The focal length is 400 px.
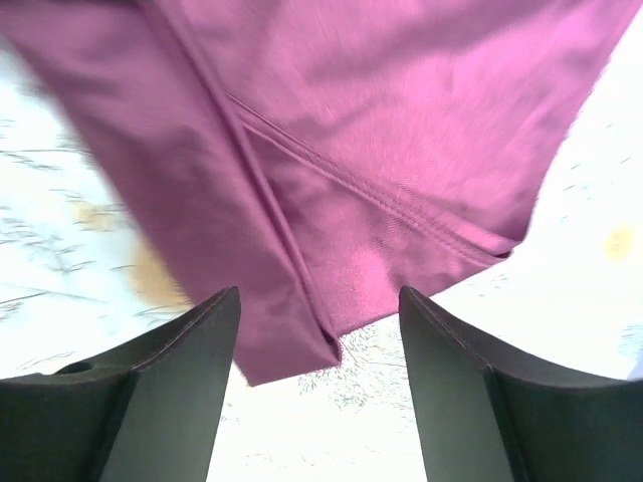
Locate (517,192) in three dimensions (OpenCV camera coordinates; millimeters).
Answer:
(114, -31, 228)

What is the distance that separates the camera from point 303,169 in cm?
18.2

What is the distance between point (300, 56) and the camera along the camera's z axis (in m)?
0.164

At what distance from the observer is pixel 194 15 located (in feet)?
0.481

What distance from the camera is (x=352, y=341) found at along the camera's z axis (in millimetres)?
230

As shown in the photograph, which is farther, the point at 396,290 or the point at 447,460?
the point at 396,290

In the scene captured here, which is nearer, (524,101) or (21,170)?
(21,170)

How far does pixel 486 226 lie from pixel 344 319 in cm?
10.0

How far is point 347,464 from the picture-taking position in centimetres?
26.9

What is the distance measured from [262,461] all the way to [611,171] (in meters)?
0.284

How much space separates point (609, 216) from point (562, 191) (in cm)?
5.3

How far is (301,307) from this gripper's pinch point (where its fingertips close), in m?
0.043

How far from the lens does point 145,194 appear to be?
158 mm

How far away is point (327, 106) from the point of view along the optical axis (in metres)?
0.175

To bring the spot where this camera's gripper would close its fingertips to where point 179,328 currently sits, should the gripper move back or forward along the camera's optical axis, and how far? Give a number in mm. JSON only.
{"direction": "back", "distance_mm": 50}

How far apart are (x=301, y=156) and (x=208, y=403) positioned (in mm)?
112

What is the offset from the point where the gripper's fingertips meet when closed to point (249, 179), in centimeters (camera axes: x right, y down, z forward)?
(-3.0, -4.8, 2.2)

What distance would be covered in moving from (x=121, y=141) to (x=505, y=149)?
189 millimetres

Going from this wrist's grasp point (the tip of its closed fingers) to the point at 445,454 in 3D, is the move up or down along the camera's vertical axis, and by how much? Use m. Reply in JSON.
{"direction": "down", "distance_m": 0.031}

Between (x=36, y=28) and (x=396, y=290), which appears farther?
(x=396, y=290)

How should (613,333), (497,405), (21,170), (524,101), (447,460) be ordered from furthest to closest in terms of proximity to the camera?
(613,333) > (524,101) > (21,170) > (447,460) > (497,405)

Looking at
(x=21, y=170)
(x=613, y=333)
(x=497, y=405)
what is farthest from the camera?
(x=613, y=333)

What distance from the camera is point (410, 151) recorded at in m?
0.196

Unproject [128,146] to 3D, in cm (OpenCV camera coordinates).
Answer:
(-7.3, -3.7, 14.7)

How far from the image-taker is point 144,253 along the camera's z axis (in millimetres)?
173

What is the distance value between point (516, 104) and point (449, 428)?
179mm

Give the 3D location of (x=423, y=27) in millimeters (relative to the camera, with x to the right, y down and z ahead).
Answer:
(46, -98, 175)
